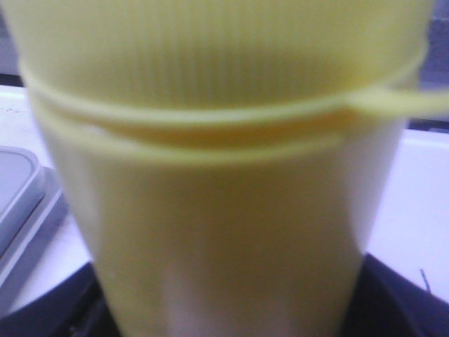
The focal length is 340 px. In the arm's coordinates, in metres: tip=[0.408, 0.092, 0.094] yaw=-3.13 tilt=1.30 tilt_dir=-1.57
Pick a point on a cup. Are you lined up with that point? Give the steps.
Cup: at (222, 135)
Where the gripper would land if lowered vertically: (231, 255)
Error right in the picture ≈ -0.005 m
Error up in the picture ≈ 0.000 m
Picture right, in the arm's axes = (cos(yaw), sin(yaw)) = (cos(-3.13), sin(-3.13)) = (-1.000, -0.012)
Picture up, in the arm's axes = (-sin(yaw), cos(yaw)) = (0.012, -1.000)
Move = error right × picture right + error up × picture up = -0.005 × (-1.000, -0.012) + 0.000 × (0.012, -1.000) = (0.005, 0.000) m
Goal = tip + move = (0.408, 0.092) + (0.005, 0.000) = (0.413, 0.092) m
Length of the move = √(0.005² + 0.000²) = 0.005 m
Lined up (within 0.02 m)? 0.005 < 0.02, so yes
